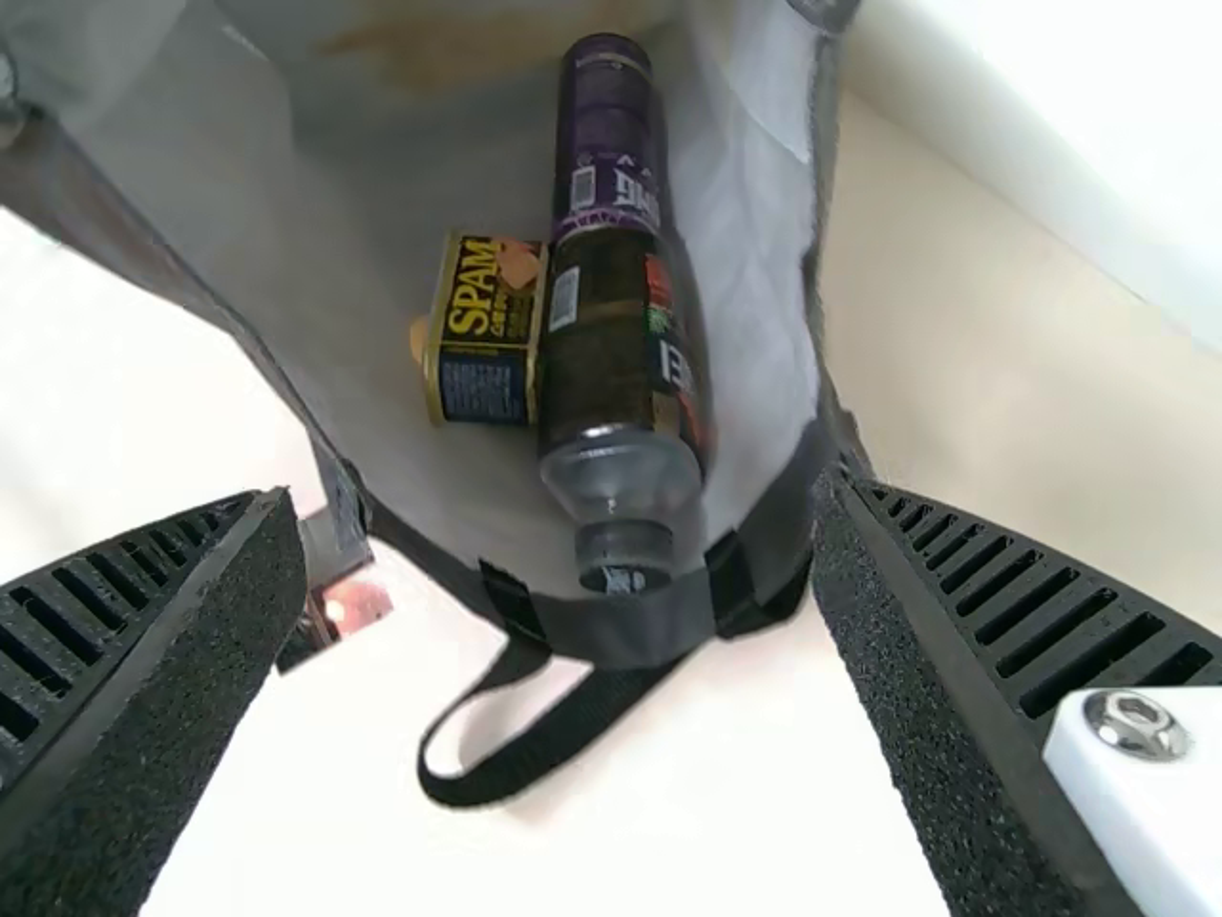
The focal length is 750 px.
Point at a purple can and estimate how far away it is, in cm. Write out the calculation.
Position in the image: (608, 104)
Opposite edges: (558, 138), (655, 138)
Apparent size = 655 - 558 = 97 px
True size ≈ 5.2 cm
Depth = focal length · true size / apparent size = 750 · 5.2 / 97 = 40.2 cm
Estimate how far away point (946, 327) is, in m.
0.364
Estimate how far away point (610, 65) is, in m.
0.411
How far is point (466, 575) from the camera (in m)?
0.272
